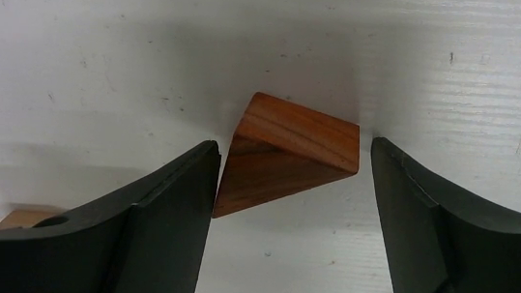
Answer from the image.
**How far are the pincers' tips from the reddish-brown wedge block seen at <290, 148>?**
24mm

